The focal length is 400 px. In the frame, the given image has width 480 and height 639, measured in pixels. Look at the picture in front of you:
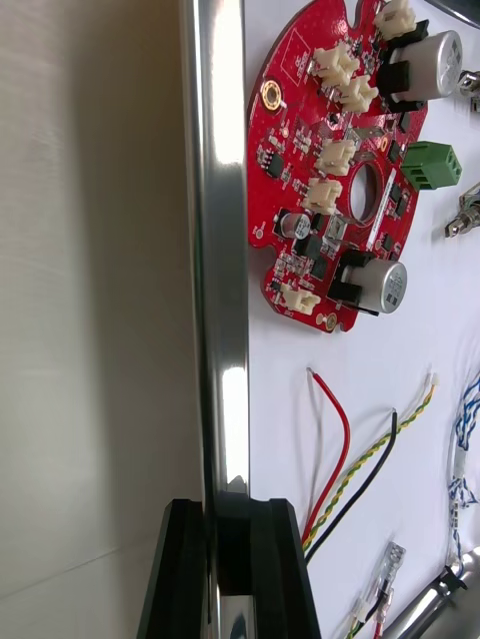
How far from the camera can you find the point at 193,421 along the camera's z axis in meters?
0.14

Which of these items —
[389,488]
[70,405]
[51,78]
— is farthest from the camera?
[389,488]

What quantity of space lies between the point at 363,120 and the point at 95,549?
174 mm

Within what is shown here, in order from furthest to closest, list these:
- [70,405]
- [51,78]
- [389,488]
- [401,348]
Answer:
[389,488] > [401,348] > [70,405] > [51,78]

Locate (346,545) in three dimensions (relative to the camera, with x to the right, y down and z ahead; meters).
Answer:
(0.062, 0.121, 0.209)

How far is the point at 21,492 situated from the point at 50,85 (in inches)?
4.44

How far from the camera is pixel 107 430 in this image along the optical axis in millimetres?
125

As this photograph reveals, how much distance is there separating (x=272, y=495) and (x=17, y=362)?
11.8 centimetres

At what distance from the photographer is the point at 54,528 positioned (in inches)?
4.87

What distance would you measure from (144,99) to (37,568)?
0.15m

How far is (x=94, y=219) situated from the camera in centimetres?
10.9

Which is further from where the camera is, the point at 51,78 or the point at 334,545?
the point at 334,545

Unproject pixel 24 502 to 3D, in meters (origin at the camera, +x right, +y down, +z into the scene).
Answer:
(-0.062, 0.055, 0.117)

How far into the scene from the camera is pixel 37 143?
0.10 metres

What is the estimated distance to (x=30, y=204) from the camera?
0.329 ft

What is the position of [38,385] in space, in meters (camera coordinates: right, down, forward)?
(-0.055, 0.019, 0.112)

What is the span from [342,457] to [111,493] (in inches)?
4.32

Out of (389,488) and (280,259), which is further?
(389,488)

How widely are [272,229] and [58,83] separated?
69 millimetres

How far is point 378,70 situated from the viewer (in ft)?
0.44

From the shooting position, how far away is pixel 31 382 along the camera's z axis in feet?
0.36

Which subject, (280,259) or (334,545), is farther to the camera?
(334,545)

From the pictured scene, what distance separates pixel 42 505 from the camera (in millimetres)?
120
